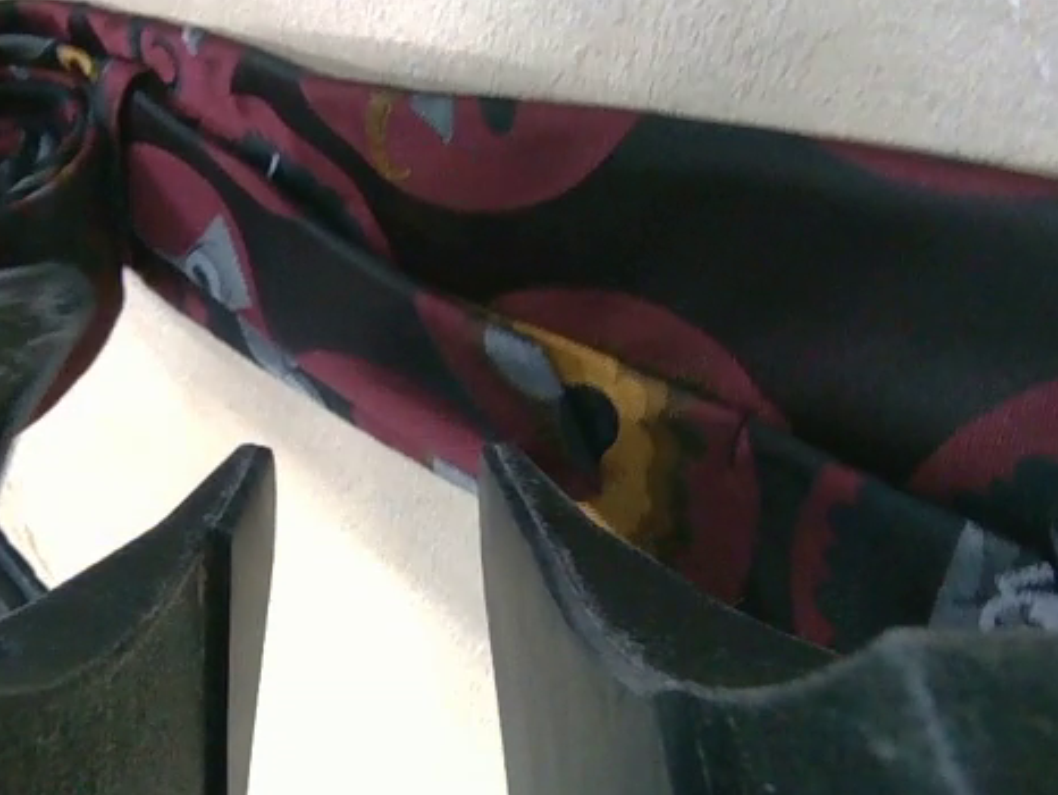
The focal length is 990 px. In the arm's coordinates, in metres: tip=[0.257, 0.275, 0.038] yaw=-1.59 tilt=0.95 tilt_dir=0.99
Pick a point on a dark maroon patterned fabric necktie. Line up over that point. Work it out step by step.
Dark maroon patterned fabric necktie: pixel (925, 389)
Spot straight below the gripper: (454, 428)
Error right in the image ≈ 0.064 m
Error up in the image ≈ 0.029 m
Image right, in the arm's axes = (cos(yaw), sin(yaw)) = (cos(-1.59), sin(-1.59)) = (-0.019, -1.000)
Image up, in the arm's axes = (-sin(yaw), cos(yaw)) = (1.000, -0.019)
Move = error right · image right + error up · image up = 0.064 · (-0.019, -1.000) + 0.029 · (1.000, -0.019) = (0.028, -0.065) m
Target = tip + move = (0.257, 0.275) + (0.028, -0.065) = (0.285, 0.210) m
Distance to move = √(0.028² + (-0.065)²) = 0.071 m
Lined up already (within 0.02 m)? 0.071 ≥ 0.02, so no
